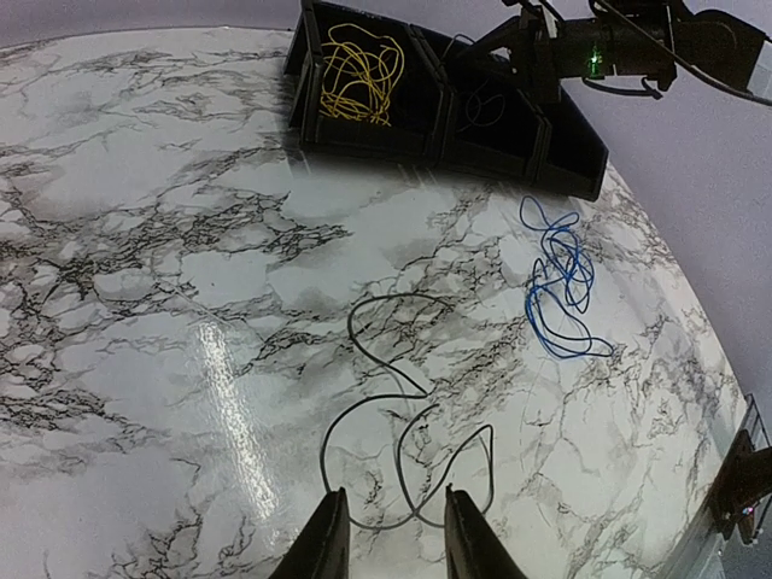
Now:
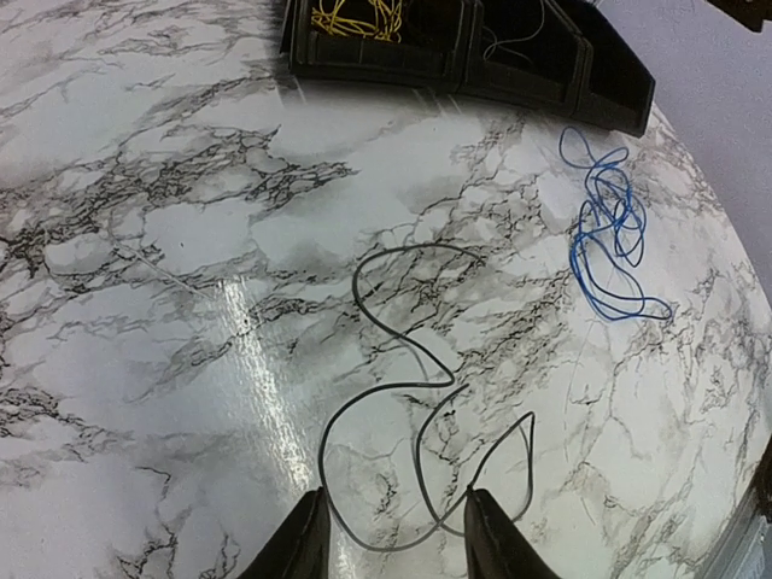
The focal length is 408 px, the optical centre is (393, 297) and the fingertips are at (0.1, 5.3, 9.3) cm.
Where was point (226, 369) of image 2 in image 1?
[247, 384]
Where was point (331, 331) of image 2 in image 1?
[330, 358]
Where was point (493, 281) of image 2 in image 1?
[460, 324]
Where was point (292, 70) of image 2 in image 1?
[301, 145]
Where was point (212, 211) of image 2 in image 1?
[237, 259]
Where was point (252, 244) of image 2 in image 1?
[269, 287]
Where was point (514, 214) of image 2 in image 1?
[478, 270]
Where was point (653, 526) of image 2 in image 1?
[605, 533]
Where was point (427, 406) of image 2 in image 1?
[406, 420]
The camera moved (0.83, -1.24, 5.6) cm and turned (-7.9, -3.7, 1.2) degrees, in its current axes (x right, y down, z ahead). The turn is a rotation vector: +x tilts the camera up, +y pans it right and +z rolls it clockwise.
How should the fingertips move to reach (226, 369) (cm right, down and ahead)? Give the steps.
Match in image 1: (247, 384)
Lens distortion: small
Corrected for the turn = (247, 384) rotated by (7.9, 3.7, -1.2) degrees = (280, 328)
Parallax in x = 280 − 226 = 54 px
Pixels from centre = 280 − 393 = -113 px
Depth = (focal length × move right − pixels from centre × move ahead) ÷ parallax = (408 × 0.83 − (-113) × 5.6) ÷ 54 = (338.64 − (-632.8)) ÷ 54 = 971.44 ÷ 54 = 18.0 cm
Right of the camera ≈ -7.9 cm
Down from the camera ≈ 3.4 cm
Offset = (right, down, depth) − fingertips = (-7.9, 3.4, 18.0) − (0.1, 5.3, 9.3) = (-8.0, -1.9, 8.7) cm
Between the fingers? no
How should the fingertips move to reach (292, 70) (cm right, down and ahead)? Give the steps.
Match in image 1: (301, 145)
Lens distortion: too large to triangulate
Depth by eye ≈ 21.8 cm
Right of the camera ≈ -6.2 cm
Down from the camera ≈ -13.9 cm
Offset = (right, down, depth) − fingertips = (-6.2, -13.9, 21.8) − (0.1, 5.3, 9.3) = (-6.3, -19.2, 12.5) cm
Between the fingers? no
